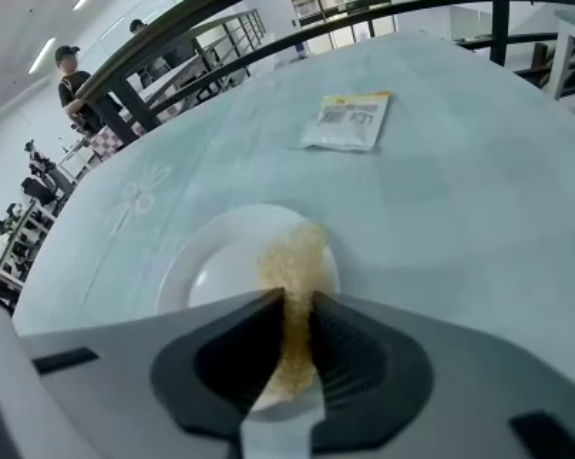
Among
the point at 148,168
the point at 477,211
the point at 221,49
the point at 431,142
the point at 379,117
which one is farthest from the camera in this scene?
the point at 221,49

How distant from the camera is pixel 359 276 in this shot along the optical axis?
13.7cm

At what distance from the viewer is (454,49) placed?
0.707 ft

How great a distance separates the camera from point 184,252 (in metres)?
0.197

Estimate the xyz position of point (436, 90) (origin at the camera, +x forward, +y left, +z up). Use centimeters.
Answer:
(18.8, -17.9, 16.1)

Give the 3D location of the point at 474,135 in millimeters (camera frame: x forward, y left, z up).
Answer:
(142, -170, 79)

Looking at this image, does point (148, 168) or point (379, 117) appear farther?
point (148, 168)

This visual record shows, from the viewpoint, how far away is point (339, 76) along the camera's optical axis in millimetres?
285

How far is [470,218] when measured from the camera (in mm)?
120

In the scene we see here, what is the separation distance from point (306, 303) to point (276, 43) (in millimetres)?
708

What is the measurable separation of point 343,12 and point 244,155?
6454 mm

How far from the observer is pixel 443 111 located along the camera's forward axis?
170 millimetres

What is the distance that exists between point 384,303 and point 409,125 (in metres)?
0.171

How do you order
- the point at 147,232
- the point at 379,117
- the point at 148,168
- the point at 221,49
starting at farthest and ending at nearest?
the point at 221,49 → the point at 148,168 → the point at 147,232 → the point at 379,117

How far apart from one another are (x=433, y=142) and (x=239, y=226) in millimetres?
192

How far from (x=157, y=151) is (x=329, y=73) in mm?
390

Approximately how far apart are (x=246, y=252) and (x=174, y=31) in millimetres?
694

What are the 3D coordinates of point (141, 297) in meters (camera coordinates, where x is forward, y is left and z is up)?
(0.207, 0.153, -0.077)

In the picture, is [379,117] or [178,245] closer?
[379,117]

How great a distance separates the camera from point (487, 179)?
123 millimetres

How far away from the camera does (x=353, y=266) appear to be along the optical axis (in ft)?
0.466

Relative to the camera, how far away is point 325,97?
25.9 centimetres
